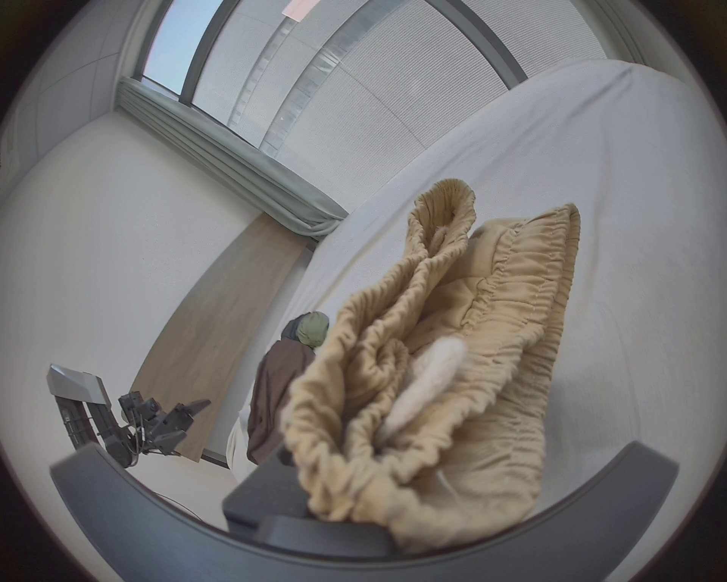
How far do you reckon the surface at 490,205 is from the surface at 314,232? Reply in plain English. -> Somewhere around 117.3 centimetres.
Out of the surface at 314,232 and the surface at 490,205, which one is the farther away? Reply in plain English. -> Probably the surface at 314,232.
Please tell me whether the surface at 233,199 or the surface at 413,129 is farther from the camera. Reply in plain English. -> I'd go with the surface at 233,199.
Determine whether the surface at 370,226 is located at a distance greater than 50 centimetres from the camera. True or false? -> True.
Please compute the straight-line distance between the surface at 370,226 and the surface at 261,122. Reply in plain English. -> 110.8 centimetres or so.
